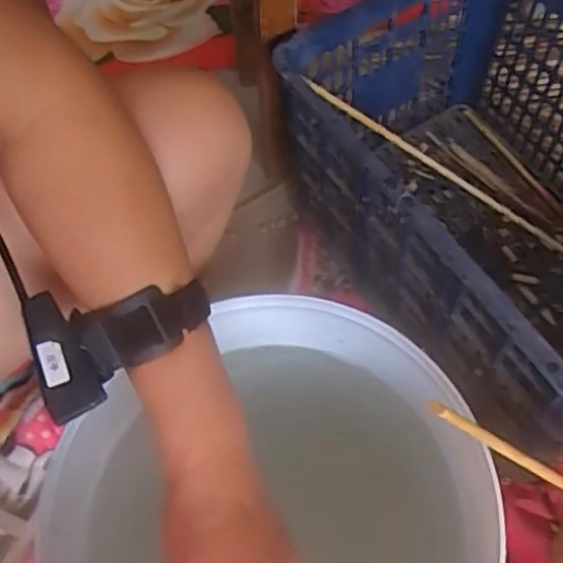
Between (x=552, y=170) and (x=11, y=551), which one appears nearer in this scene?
(x=11, y=551)

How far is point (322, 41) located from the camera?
0.713 m

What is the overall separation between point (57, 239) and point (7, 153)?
0.050 m

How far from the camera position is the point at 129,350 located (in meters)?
0.351

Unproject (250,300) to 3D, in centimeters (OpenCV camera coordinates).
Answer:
(-2.3, 1.4, 48.2)

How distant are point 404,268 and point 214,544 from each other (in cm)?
41.9

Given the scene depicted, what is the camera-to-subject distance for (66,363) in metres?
0.355

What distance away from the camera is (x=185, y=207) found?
41.2 cm

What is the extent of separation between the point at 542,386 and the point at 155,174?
0.388 metres

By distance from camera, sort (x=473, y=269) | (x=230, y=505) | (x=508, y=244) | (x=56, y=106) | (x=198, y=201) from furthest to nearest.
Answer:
(x=508, y=244) → (x=473, y=269) → (x=198, y=201) → (x=230, y=505) → (x=56, y=106)

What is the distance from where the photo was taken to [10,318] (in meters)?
0.443

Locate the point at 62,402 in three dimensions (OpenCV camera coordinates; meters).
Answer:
(-0.118, 0.065, 0.356)

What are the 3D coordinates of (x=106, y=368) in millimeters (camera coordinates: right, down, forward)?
(-98, 48, 369)

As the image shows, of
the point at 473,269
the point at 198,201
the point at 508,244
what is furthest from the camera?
the point at 508,244

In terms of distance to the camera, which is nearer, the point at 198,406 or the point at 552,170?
the point at 198,406

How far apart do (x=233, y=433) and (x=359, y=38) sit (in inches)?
21.42

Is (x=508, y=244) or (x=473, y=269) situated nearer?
(x=473, y=269)

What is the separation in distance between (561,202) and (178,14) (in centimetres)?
70.2

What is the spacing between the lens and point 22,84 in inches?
11.48

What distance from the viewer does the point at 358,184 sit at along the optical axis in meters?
0.687

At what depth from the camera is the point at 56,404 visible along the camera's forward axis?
0.356 meters

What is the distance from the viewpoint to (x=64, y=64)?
31.0cm

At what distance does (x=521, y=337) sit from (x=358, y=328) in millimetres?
142
